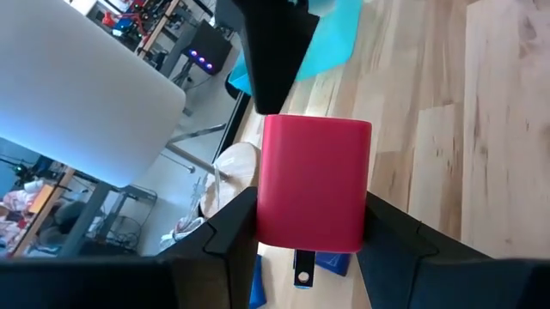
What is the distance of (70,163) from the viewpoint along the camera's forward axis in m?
0.311

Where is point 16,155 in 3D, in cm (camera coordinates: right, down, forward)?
(-248.4, -1.0, 262.9)

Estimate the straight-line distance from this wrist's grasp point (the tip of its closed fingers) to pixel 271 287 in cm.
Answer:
26.3

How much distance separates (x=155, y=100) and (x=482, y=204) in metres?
0.337

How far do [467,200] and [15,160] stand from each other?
356.0cm

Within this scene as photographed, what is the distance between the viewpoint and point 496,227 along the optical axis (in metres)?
0.212

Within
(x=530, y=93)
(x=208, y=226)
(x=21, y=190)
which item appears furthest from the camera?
(x=21, y=190)

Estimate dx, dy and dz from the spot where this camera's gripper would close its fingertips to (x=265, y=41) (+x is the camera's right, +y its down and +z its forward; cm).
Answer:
(-1.6, -7.9, 3.4)

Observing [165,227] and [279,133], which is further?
[165,227]

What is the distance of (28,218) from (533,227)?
3.168 meters

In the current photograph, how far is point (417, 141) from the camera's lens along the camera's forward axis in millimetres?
292

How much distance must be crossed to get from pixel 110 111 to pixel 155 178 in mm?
3432

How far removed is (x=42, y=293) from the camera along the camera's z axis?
0.035m

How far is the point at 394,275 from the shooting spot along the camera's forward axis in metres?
0.071

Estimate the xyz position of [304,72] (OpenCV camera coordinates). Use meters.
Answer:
(0.049, -0.149, 0.491)

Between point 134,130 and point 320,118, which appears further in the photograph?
point 134,130

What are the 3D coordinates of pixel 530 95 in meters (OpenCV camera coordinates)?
(0.220, -0.053, 0.239)

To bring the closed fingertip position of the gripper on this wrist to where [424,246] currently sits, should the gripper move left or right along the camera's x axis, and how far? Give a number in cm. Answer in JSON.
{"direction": "right", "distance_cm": 2.3}

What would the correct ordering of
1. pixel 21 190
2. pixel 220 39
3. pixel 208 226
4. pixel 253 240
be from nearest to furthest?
pixel 208 226 → pixel 253 240 → pixel 21 190 → pixel 220 39

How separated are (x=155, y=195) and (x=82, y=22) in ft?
10.498

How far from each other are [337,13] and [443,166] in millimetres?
276

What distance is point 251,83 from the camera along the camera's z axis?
135 mm

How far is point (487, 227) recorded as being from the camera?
0.215m

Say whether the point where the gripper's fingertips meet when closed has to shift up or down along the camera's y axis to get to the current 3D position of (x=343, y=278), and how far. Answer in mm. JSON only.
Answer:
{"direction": "down", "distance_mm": 103}

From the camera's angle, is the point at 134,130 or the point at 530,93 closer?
the point at 530,93

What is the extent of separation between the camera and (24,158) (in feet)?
8.737

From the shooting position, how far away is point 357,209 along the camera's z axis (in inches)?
2.92
